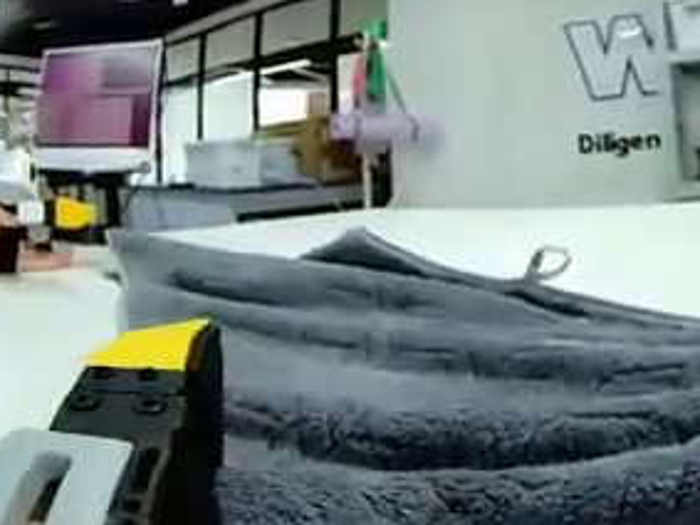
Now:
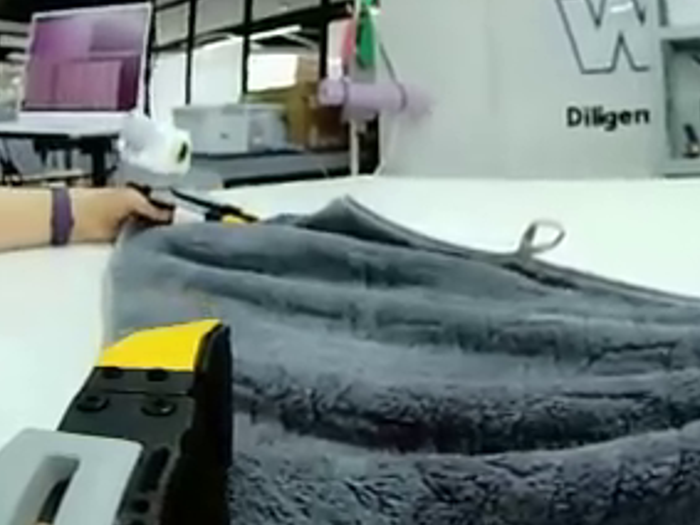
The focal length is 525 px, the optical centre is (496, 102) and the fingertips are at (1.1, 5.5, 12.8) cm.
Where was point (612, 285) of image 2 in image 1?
[620, 310]
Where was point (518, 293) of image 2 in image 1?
[529, 320]
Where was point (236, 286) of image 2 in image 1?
[250, 318]
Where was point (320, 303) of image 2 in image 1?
[335, 334]
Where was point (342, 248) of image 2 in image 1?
[356, 279]
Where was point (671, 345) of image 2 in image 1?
[679, 366]
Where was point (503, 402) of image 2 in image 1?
[513, 424]
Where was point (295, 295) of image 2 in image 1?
[310, 327]
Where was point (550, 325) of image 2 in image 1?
[560, 350]
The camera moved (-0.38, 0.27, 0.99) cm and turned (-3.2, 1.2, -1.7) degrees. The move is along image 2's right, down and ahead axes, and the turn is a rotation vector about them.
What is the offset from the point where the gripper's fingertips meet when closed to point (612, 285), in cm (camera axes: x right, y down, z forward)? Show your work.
In image 1: (620, 310)
Lens distortion: too large to triangulate
Depth ≈ 32.2 cm
Right of the camera ≈ 7.6 cm
Down from the camera ≈ 11.9 cm
Offset = (right, down, depth) - fingertips = (7.6, 11.9, 32.2) - (1.1, 5.5, 12.8) = (6.5, 6.4, 19.4) cm
Between the fingers? no
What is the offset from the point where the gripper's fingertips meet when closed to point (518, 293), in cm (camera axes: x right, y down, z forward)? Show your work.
In image 1: (529, 320)
Lens distortion: small
Without the rotation = (529, 320) rotated by (3.2, -1.2, 1.7) degrees = (511, 287)
Shift in x = 511 - 518 = -7 px, too small to triangulate
Depth ≈ 32.0 cm
Right of the camera ≈ 1.4 cm
Down from the camera ≈ 12.2 cm
Offset = (right, down, depth) - fingertips = (1.4, 12.2, 32.0) - (1.1, 5.5, 12.8) = (0.3, 6.7, 19.2) cm
Between the fingers? no
